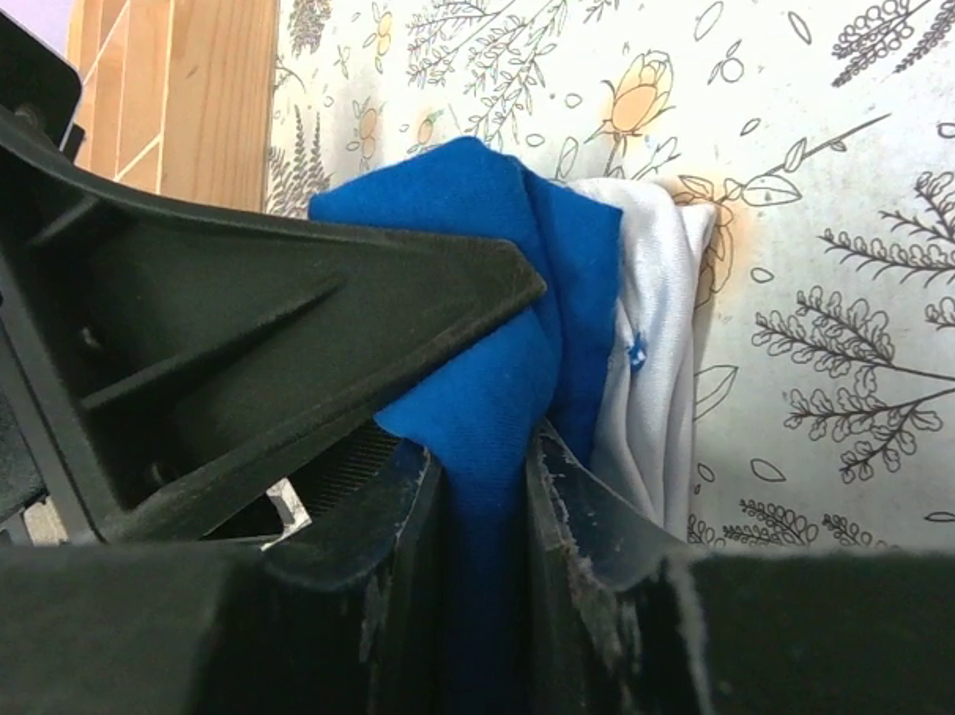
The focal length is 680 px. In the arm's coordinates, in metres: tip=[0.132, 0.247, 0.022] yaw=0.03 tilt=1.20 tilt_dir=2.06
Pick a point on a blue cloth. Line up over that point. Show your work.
Blue cloth: at (528, 375)
Going straight down, the gripper lands at: (569, 427)
Error right in the image ≈ 0.026 m (as if seen from straight overhead; perspective puts the point's pixel left of the landing spot)
Error up in the image ≈ 0.009 m
Image right, in the arm's axes = (cos(yaw), sin(yaw)) = (cos(0.03), sin(0.03)) = (1.000, 0.030)
Image up, in the arm's axes = (-sin(yaw), cos(yaw)) = (-0.030, 1.000)
Move = error right × image right + error up × image up = 0.026 × (1.000, 0.030) + 0.009 × (-0.030, 1.000) = (0.026, 0.010) m
Goal = tip + move = (0.132, 0.247) + (0.026, 0.010) = (0.158, 0.257) m
Length of the move = √(0.026² + 0.010²) = 0.028 m
Lined up before moving (within 0.02 m)? 0.028 ≥ 0.02, so no
